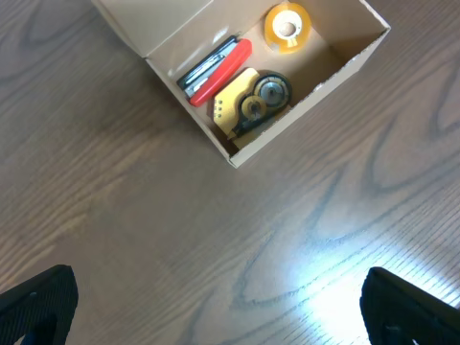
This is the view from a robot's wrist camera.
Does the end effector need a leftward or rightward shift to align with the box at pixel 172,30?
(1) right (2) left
(2)
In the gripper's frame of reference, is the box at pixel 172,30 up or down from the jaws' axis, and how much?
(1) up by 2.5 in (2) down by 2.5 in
(1)
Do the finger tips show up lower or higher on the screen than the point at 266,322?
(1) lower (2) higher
(2)
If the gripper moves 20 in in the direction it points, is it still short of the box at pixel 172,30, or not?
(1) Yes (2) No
(2)
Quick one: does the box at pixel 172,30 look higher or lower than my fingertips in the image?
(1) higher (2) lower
(1)
